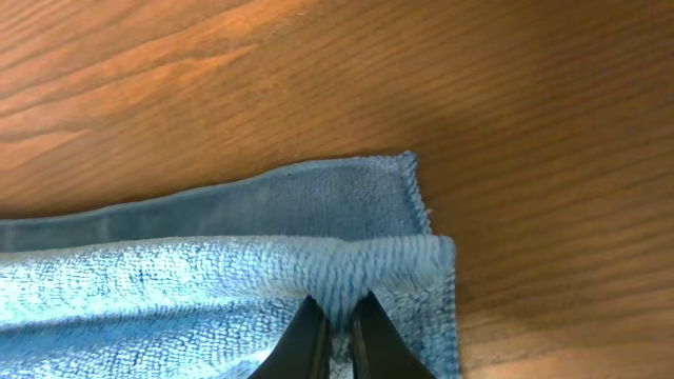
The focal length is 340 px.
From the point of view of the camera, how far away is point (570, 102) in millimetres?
114

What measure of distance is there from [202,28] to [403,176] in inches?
4.64

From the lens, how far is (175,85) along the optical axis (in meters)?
0.161

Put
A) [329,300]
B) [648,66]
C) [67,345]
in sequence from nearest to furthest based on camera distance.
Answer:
1. [329,300]
2. [648,66]
3. [67,345]

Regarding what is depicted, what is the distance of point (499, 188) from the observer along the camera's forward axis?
117mm

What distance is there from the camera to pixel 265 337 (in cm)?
12.2

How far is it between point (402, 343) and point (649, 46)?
0.409 ft

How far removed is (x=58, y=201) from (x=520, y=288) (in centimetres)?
21.5

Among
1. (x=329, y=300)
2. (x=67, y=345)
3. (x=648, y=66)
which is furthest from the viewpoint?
(x=67, y=345)

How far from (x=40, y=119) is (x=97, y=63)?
46 millimetres

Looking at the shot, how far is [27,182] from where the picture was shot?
18.3 centimetres

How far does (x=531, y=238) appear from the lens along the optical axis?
0.113 metres

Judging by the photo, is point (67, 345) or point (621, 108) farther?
point (67, 345)

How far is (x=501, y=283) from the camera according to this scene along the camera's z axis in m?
0.114

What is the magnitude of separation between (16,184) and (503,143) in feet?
0.795

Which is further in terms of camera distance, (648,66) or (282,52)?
(282,52)

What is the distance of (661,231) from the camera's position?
10.3 centimetres

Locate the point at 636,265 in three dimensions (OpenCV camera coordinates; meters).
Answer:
(0.093, 0.024, 0.104)

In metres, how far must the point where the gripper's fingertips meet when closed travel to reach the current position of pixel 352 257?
0.016

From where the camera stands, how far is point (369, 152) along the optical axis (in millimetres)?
131

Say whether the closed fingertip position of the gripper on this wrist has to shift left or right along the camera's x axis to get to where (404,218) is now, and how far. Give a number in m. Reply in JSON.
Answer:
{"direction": "right", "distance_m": 0.026}

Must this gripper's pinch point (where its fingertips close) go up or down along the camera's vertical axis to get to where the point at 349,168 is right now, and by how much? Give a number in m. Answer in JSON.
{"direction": "up", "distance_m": 0.042}

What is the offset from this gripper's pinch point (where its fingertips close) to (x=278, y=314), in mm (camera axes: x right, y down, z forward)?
(-19, 10, 26)

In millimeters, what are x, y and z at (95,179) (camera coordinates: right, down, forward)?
(-119, -4, 169)

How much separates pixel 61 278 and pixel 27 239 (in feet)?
0.207

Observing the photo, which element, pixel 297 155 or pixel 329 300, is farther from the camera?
pixel 297 155

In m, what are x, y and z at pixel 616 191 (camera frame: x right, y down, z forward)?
(0.090, 0.001, 0.107)
